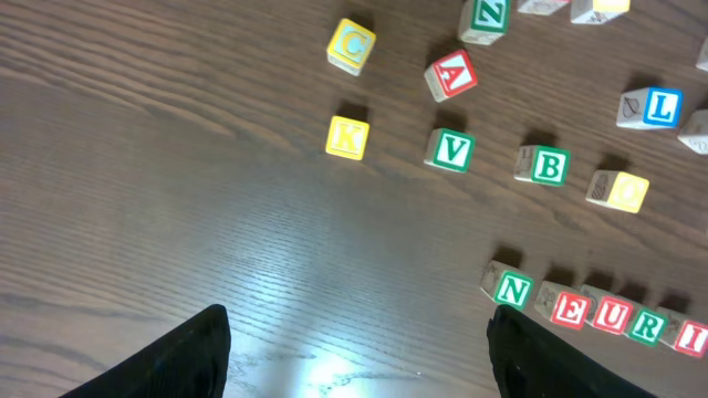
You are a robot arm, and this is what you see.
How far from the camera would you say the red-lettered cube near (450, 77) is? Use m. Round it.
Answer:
About 0.29 meters.
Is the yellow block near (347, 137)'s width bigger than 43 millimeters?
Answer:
nope
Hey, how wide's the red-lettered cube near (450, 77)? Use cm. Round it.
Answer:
4 centimeters or so.
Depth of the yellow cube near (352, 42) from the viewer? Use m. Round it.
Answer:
The depth is 0.28 meters.
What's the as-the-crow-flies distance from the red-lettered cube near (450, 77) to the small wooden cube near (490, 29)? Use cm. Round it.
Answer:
Around 5 centimeters, point to point.
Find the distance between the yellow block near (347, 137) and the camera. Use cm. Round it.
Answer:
About 29 centimeters.
